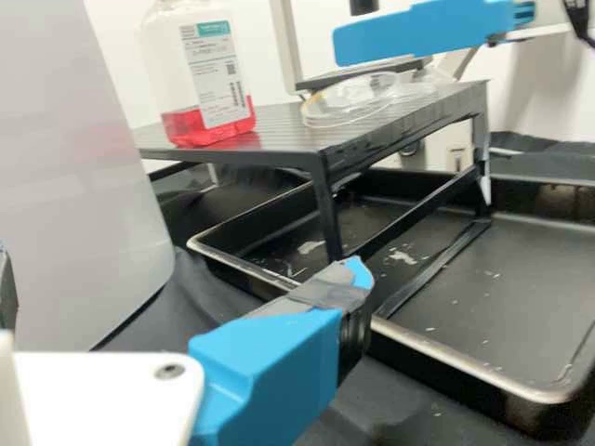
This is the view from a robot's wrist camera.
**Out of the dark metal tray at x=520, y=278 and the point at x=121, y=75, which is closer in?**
the dark metal tray at x=520, y=278

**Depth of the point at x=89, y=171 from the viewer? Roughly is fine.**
15 in

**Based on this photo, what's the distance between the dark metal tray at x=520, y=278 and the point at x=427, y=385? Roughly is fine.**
6 in

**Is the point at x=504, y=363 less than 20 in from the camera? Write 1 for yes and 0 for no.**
1

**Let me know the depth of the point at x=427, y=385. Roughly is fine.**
10 in

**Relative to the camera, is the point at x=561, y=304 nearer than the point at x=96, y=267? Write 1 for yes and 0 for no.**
1

